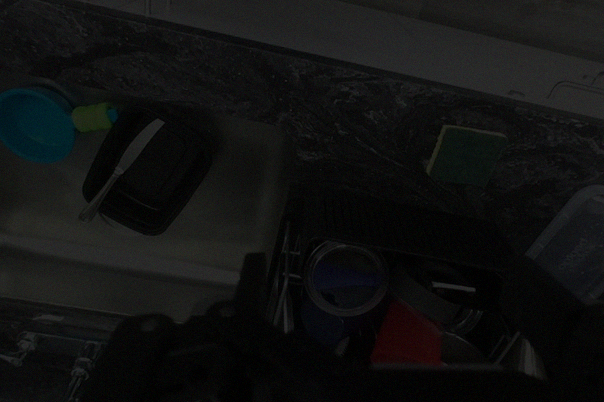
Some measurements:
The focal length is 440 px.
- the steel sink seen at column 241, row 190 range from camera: 77 centimeters.
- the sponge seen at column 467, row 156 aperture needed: 9 centimeters.
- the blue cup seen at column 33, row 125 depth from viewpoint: 69 centimeters.
